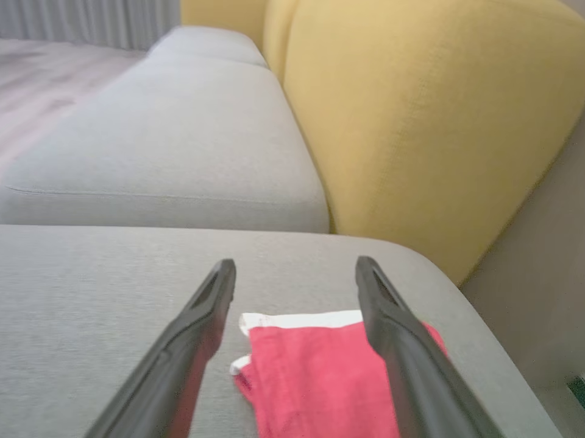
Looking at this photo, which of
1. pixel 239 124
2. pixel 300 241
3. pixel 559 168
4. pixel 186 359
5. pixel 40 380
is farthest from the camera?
pixel 239 124

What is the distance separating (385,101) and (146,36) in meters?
3.463

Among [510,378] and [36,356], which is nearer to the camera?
[36,356]

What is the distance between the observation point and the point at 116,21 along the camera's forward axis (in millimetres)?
2961

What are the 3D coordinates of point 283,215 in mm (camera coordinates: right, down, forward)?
(-16, -5, 523)

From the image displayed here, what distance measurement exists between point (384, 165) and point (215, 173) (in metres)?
0.280

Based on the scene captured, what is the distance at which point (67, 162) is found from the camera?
0.483 metres

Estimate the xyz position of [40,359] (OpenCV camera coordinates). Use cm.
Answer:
(-17.8, 9.9, 19.8)

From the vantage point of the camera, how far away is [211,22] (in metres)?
2.386

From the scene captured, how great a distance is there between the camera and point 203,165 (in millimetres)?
528

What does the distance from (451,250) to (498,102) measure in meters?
0.268

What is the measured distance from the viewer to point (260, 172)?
1.801ft

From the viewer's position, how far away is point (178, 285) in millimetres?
279

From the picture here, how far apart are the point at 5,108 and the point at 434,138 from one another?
2.010m

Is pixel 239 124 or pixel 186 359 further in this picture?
pixel 239 124

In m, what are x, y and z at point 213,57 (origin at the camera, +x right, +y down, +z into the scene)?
(-0.335, -0.685, 1.319)

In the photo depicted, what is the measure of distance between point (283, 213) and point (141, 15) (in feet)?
11.299

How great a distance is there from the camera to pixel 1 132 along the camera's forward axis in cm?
128.0

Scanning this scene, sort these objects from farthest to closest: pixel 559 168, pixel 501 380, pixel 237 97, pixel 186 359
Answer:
pixel 237 97 → pixel 559 168 → pixel 501 380 → pixel 186 359

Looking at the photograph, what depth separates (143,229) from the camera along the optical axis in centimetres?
36.7

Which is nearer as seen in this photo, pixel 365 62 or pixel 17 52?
pixel 365 62

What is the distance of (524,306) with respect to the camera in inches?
21.76

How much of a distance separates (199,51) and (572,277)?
1518 millimetres
